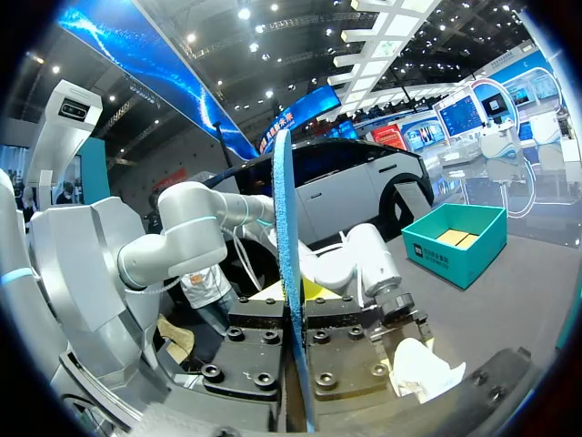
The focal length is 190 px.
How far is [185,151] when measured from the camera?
18.469 feet

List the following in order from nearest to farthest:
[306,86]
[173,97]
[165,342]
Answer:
1. [165,342]
2. [173,97]
3. [306,86]

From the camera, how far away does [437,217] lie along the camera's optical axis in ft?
2.34

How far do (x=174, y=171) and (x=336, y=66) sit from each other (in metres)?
6.60

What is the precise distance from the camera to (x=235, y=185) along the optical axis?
2714mm

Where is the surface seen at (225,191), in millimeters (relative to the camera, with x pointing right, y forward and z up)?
(-1019, 2714, 271)

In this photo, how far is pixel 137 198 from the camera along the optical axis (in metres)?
5.20

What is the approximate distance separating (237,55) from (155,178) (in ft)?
15.82

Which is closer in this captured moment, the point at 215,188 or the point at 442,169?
the point at 215,188

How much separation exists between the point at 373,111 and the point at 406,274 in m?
7.84

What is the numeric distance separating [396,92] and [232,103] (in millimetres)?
6544

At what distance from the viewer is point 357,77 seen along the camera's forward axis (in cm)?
568.3

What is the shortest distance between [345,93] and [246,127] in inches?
157.88

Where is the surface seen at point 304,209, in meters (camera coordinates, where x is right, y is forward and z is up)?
(0.124, 2.647, 0.003)

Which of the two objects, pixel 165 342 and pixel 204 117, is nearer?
pixel 165 342

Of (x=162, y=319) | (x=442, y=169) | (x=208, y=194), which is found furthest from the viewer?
(x=442, y=169)

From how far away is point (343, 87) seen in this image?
245.02 inches

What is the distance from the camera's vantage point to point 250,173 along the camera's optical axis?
274.0 centimetres

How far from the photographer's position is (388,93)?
6.27 metres

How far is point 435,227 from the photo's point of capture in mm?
720

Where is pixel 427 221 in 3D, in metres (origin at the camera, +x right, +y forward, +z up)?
(0.594, 0.715, -0.052)

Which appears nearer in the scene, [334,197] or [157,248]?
[157,248]

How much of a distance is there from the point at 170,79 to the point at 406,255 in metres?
6.04
